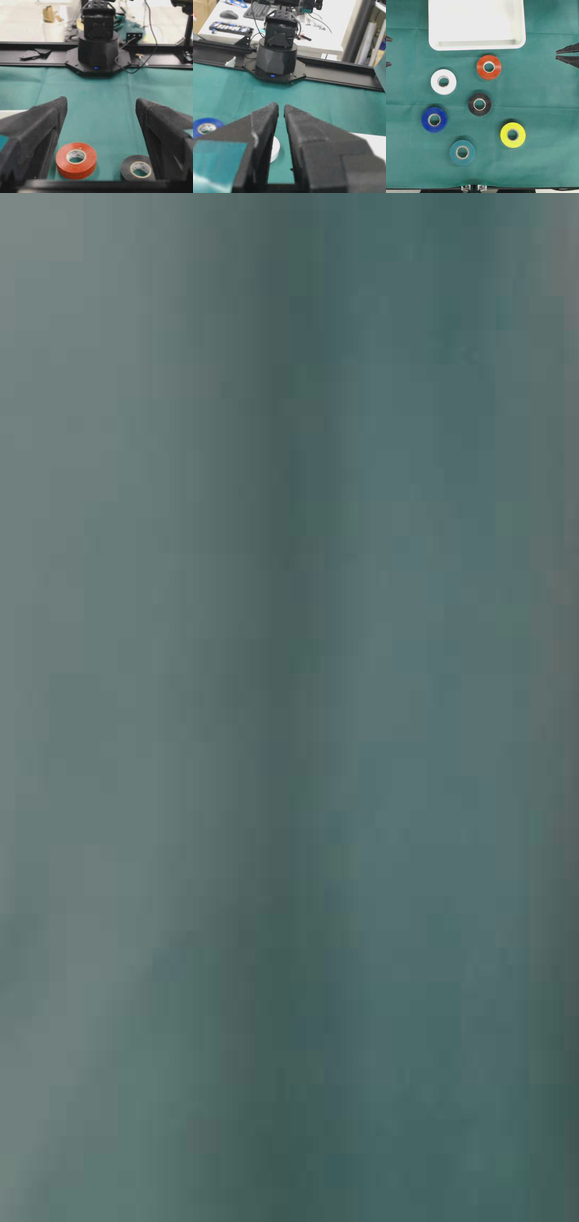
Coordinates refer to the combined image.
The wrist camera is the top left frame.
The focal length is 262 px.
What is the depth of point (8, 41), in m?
0.958
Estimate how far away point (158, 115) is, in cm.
12.1
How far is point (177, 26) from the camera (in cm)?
290.9
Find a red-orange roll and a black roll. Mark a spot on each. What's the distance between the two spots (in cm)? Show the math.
Red-orange roll: at (75, 168), depth ~ 45.4 cm
Black roll: at (127, 170), depth ~ 45.3 cm
Difference across the image ~ 9.1 cm
Depth difference = 45.4 - 45.3 = 0.1 cm
Distance = sqrt(difference across the image**2 + depth difference**2) = sqrt(9.1**2 + 0.1**2) = 9.1 cm
